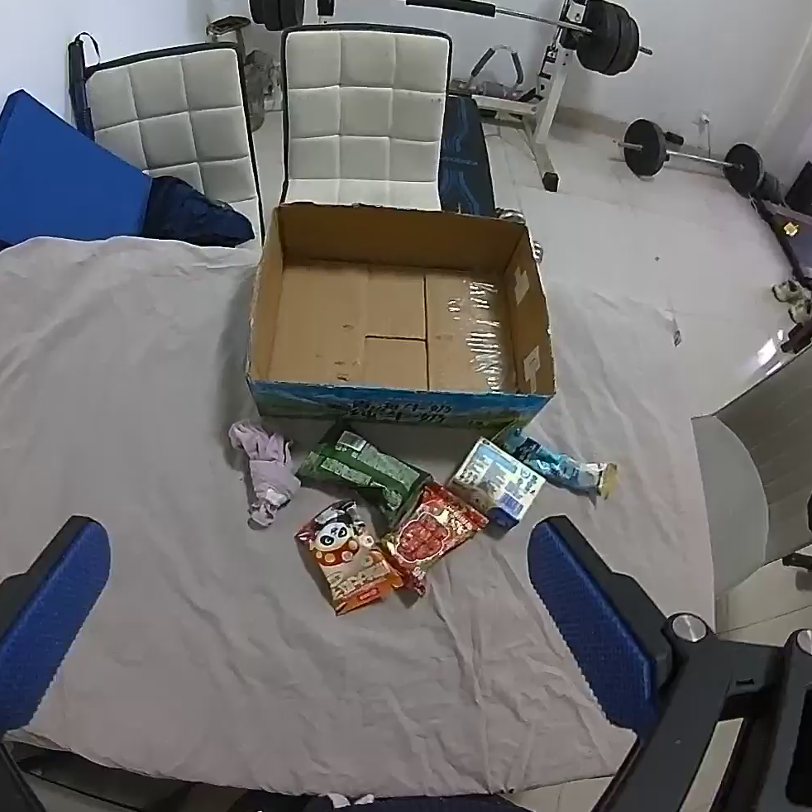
quick one: does the white cloth at x=82, y=380 move right or left to get to the orange panda snack bag at x=339, y=541? right
Going by the photo, to move the green packet to where the white cloth at x=82, y=380 is, would you go right or left? left
The white cloth at x=82, y=380 stays where it is. Does the orange panda snack bag at x=339, y=541 need to move up or down in the image to get there? up
which direction does the white cloth at x=82, y=380 need to be dragged to reach the cardboard box at x=380, y=313, right or left? right
